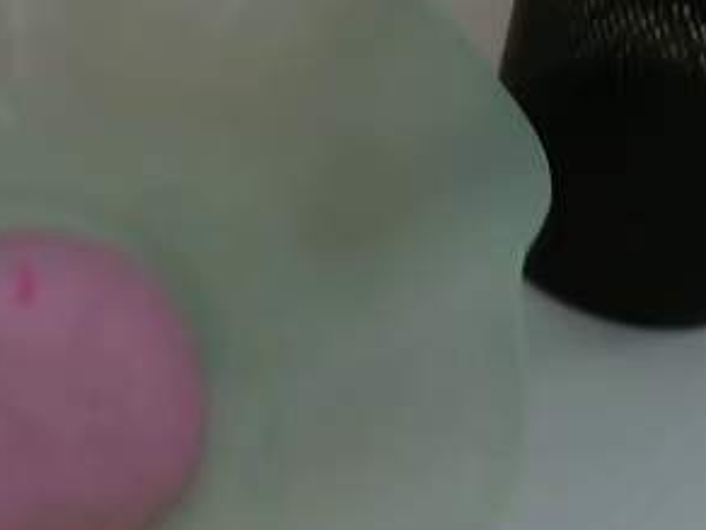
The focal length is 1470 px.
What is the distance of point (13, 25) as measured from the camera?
33.0 cm

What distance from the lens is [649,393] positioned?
316mm

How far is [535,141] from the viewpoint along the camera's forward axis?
0.933 ft

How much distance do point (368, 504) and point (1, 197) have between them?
11.1cm

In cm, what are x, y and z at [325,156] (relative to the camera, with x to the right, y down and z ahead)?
(-0.6, -2.3, 31.7)

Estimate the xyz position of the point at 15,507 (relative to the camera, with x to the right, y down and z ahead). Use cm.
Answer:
(-5.8, 4.1, 25.9)

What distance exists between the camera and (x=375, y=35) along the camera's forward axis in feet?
1.005

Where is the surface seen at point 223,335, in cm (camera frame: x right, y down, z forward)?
(-2.7, 1.5, 31.5)

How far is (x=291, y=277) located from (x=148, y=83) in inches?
2.24

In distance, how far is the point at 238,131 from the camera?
13.03 inches

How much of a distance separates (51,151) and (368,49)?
0.257 ft

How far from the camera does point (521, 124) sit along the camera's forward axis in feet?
0.938

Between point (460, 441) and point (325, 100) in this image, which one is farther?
point (325, 100)

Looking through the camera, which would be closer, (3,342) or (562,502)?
(3,342)

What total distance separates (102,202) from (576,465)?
0.120 meters

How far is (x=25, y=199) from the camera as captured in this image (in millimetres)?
331

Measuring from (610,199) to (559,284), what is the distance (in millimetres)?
32

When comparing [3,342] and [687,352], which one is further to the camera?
[687,352]

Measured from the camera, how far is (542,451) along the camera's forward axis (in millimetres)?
306

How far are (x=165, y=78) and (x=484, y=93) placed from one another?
82 mm

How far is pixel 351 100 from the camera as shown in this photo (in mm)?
312
